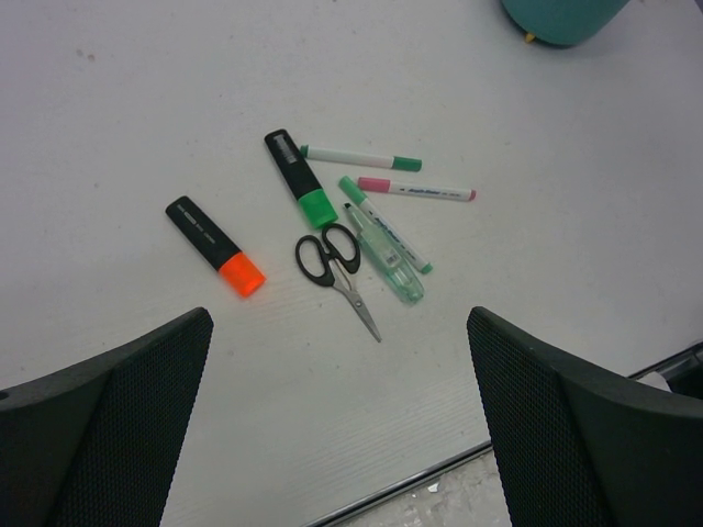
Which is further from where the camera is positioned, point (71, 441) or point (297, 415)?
point (297, 415)

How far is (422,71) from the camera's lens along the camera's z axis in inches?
18.67

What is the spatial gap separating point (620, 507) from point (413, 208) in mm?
370

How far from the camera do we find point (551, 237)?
0.451 metres

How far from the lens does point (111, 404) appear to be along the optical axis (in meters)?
0.090

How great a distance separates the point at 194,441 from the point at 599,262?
1.404 ft

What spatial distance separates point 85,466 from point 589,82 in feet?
2.021

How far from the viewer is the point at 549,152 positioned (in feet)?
1.578

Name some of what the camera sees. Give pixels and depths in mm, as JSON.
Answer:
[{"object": "worktop", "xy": [132, 110], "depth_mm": 394}, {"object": "pale green highlighter", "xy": [387, 247], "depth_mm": 398}, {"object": "black-handled scissors", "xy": [335, 269], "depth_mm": 391}, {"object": "orange highlighter", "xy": [215, 246], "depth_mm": 362}]

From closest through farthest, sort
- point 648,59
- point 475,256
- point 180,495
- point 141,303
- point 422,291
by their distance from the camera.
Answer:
point 180,495, point 141,303, point 422,291, point 475,256, point 648,59

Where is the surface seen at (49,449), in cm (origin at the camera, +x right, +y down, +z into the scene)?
(-5.2, 3.1, 7.2)

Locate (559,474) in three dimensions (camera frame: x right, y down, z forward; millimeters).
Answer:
(41, 42, 86)

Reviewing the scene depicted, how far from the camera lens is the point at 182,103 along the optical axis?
0.406 m

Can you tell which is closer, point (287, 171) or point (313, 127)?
point (287, 171)

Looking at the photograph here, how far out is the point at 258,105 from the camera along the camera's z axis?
0.422 m

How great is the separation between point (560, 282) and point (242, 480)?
13.83 inches

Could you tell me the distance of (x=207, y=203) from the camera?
0.385 meters

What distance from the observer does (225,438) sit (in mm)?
338
